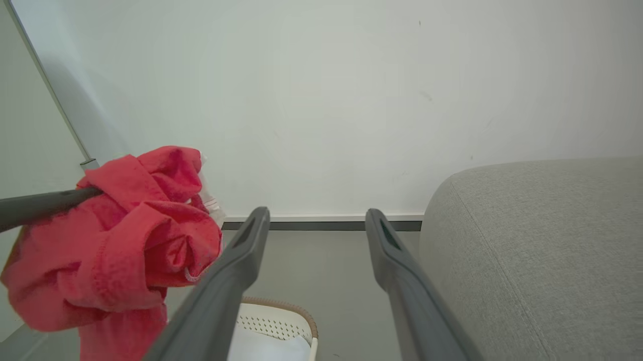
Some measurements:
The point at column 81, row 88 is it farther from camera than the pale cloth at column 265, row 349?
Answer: Yes
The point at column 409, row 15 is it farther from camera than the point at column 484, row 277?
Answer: Yes
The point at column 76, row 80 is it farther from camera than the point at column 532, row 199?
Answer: Yes
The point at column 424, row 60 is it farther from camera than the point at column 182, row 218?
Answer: Yes
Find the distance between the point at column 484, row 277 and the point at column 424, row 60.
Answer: Approximately 20.7 inches
